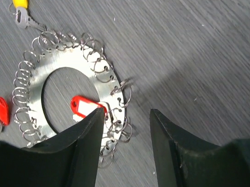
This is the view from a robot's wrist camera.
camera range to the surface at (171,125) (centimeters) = 10.3
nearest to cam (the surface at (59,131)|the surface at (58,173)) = surface at (58,173)
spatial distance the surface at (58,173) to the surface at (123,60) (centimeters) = 13.0
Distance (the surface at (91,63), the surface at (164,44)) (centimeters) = 7.6
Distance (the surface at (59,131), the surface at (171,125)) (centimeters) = 16.3
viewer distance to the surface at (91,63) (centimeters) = 18.5
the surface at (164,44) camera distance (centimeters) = 15.5
